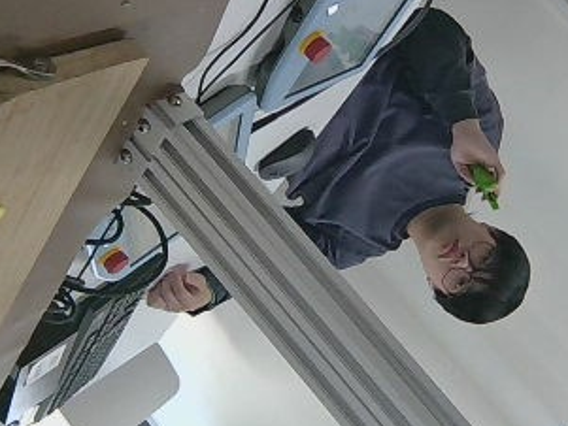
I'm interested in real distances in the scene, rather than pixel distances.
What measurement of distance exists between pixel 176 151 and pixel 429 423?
0.743 ft

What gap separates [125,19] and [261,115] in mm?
635

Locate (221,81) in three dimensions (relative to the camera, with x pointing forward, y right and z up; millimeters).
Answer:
(935, -66, 140)

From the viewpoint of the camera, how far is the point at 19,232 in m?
0.55

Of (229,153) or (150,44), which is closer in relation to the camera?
(150,44)

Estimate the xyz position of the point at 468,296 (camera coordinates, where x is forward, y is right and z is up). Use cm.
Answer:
(175.6, 37.2, -16.9)

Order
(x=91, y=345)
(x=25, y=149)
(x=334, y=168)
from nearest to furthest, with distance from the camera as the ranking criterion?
(x=25, y=149) → (x=91, y=345) → (x=334, y=168)

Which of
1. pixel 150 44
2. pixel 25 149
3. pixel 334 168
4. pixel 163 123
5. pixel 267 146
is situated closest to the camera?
pixel 25 149

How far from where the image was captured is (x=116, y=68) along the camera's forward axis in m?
0.46

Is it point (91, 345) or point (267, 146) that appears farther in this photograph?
point (91, 345)

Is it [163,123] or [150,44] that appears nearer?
[150,44]

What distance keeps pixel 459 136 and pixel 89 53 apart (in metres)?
1.25

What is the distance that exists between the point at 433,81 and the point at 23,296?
3.550ft

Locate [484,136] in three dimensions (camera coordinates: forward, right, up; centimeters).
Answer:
(162.1, 37.5, 14.3)

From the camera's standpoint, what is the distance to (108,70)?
45.6cm

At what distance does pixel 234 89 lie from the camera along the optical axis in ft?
3.12

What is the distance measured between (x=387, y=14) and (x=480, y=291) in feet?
2.79

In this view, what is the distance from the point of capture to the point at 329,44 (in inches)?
36.12

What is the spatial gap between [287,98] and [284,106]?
0.051ft

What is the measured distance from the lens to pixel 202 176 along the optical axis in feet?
1.81

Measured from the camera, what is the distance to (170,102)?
561 mm

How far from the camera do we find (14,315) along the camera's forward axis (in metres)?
0.73

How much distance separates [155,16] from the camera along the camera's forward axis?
481mm
